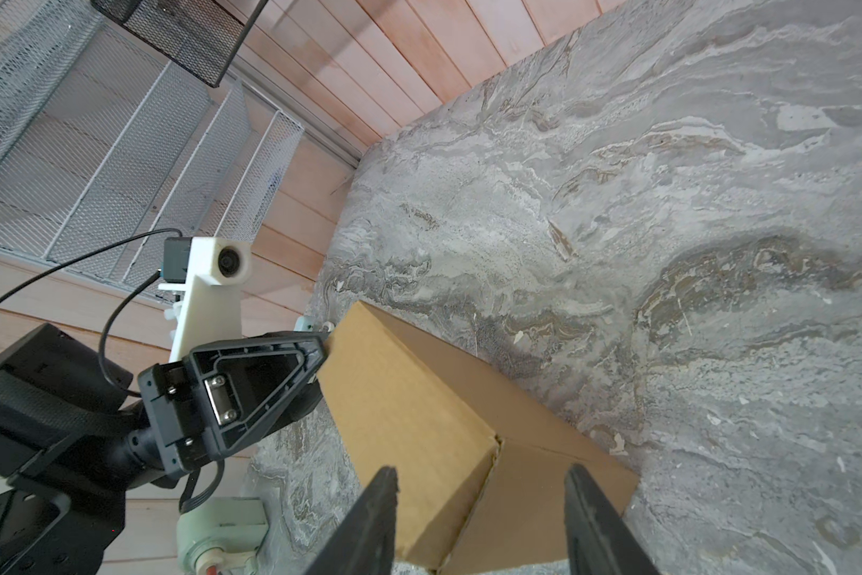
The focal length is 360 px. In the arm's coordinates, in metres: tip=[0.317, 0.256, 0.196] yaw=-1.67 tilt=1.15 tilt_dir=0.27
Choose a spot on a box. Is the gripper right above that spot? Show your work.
Box: pixel (412, 411)
Going straight down, the gripper lands at: (674, 507)
Offset right in the picture ≈ -0.061 m
Offset up in the picture ≈ 0.031 m
Picture right, in the arm's axes = (cos(yaw), sin(yaw)) = (cos(-1.67), sin(-1.67)) = (-0.099, -0.995)
Picture up, in the arm's axes = (-sin(yaw), cos(yaw)) = (0.995, -0.099)
Move = offset right * picture right + offset up * picture up = -0.061 * (-0.099, -0.995) + 0.031 * (0.995, -0.099) = (0.037, 0.058) m
New position = tip + move = (0.317, 0.256) + (0.037, 0.058) = (0.354, 0.314) m
Distance to move = sqrt(0.037^2 + 0.058^2) = 0.069 m
Lined up (within 0.02 m)? 0.069 >= 0.02, so no
